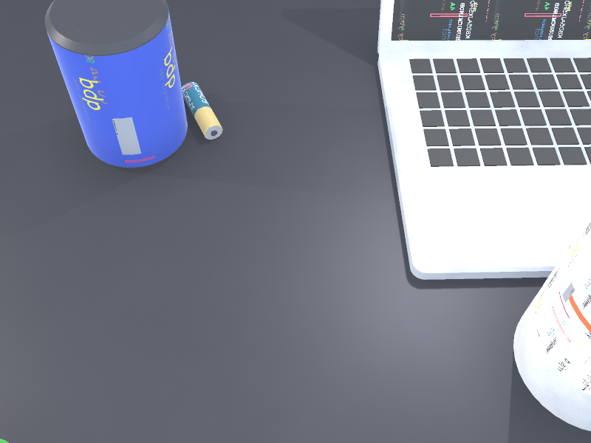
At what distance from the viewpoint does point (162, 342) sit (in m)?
0.386

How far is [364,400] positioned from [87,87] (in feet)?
0.820

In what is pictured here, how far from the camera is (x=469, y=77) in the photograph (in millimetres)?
505

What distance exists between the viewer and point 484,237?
0.420 metres

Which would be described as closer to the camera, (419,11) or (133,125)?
(133,125)

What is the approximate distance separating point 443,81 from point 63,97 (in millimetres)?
294

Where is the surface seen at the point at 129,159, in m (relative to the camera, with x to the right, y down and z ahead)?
(-0.115, -0.043, 0.449)

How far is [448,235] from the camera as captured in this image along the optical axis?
1.378 ft

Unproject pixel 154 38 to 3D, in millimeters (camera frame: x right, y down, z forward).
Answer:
(-84, -109, 385)

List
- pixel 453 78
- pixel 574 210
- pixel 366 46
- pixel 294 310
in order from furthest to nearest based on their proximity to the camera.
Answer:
pixel 366 46
pixel 453 78
pixel 574 210
pixel 294 310

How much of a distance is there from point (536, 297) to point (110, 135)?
285 millimetres

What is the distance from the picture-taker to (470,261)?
409mm

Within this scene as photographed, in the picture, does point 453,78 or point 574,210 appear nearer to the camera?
point 574,210

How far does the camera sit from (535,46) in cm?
52.4

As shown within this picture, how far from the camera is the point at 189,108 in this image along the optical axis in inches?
19.57

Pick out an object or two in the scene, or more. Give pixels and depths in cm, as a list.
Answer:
- can (121,77): 38.9 cm
- battery (202,111): 47.6 cm

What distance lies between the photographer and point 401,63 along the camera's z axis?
0.514m

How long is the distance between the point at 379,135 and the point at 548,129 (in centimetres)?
12.4
